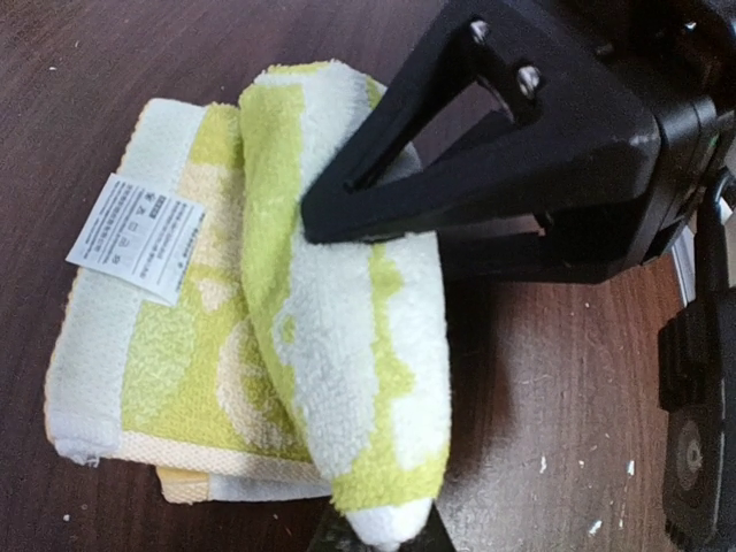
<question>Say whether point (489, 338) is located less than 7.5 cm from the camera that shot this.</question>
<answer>no</answer>
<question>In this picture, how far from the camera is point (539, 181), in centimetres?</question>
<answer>6.2 cm</answer>
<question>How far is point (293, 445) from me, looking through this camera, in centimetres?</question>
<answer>9.3 cm</answer>
